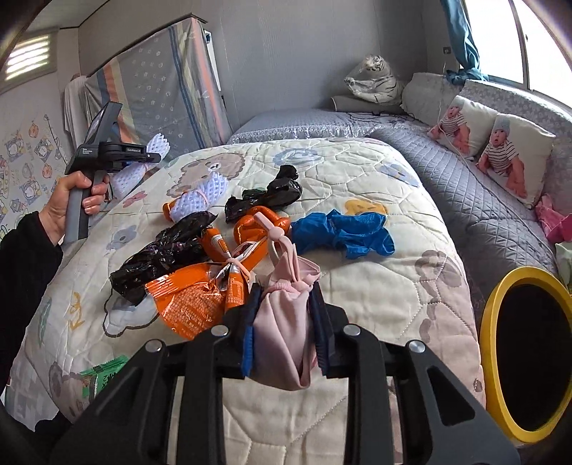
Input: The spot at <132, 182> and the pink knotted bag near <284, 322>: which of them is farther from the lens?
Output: The spot at <132, 182>.
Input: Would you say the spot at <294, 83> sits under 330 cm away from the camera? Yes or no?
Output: Yes.
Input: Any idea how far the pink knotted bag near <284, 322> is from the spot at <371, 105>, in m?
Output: Roughly 2.130 m.
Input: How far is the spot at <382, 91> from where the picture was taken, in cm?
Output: Roughly 161.5 cm.
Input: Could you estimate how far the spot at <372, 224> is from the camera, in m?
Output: Roughly 0.218 m.
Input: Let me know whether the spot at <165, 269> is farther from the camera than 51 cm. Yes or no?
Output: No.
